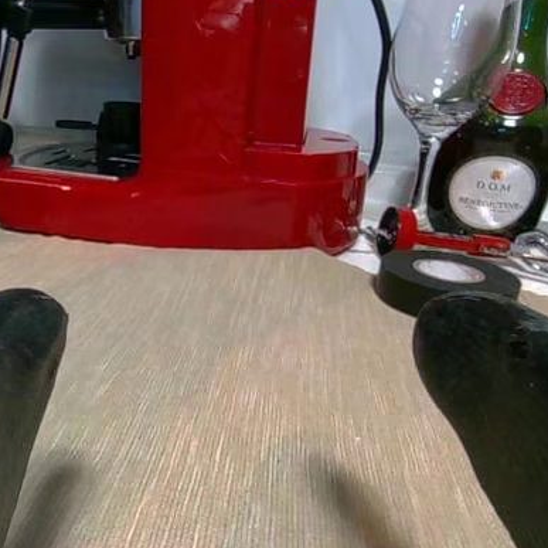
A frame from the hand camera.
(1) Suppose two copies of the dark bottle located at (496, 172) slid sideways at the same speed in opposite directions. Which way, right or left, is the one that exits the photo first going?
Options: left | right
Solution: right
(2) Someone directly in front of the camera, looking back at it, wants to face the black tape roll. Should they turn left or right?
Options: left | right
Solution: left
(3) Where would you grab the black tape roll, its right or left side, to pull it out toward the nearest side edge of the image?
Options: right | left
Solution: right
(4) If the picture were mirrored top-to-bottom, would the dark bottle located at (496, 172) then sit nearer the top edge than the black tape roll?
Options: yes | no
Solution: no
